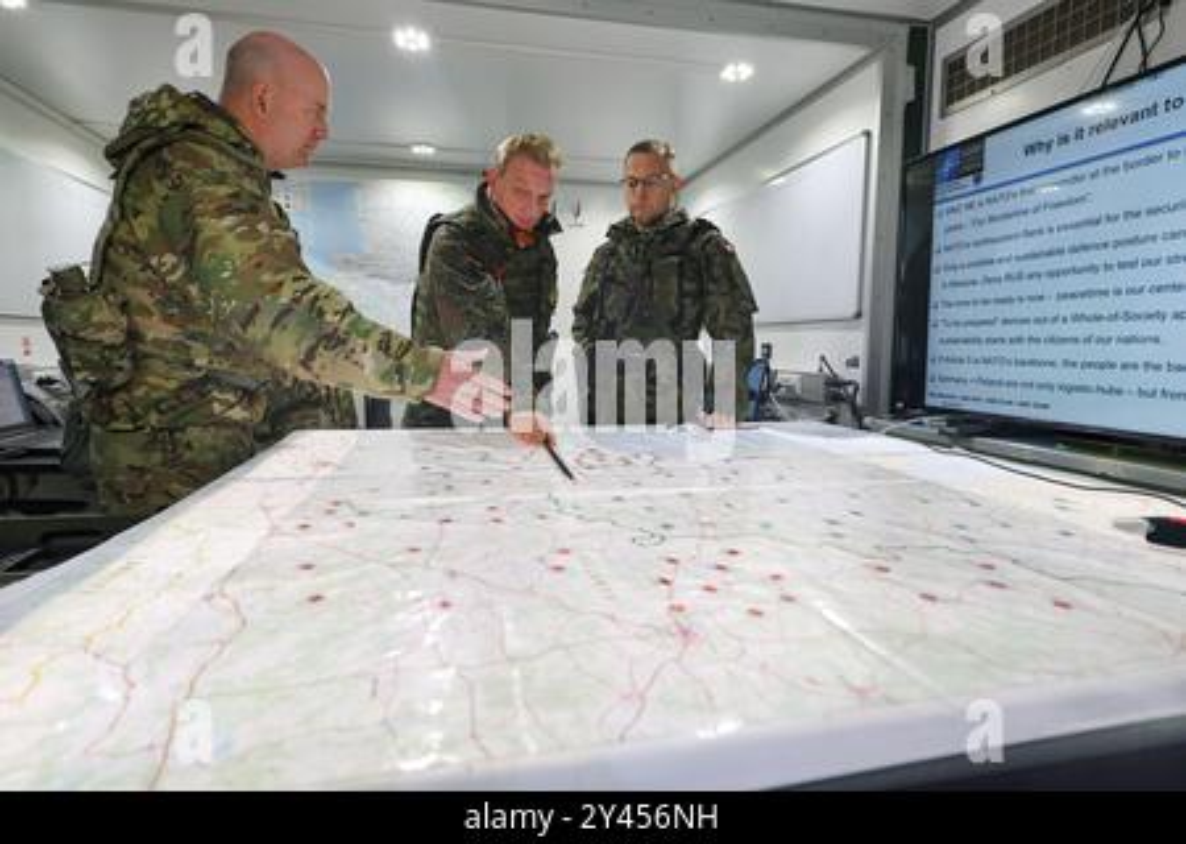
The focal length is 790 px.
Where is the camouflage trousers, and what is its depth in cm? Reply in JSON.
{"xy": [162, 462], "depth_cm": 149.1}
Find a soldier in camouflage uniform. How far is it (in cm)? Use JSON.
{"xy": [222, 296], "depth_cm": 132.6}
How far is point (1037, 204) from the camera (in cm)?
170.4
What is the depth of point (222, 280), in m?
1.313
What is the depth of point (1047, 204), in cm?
167.7
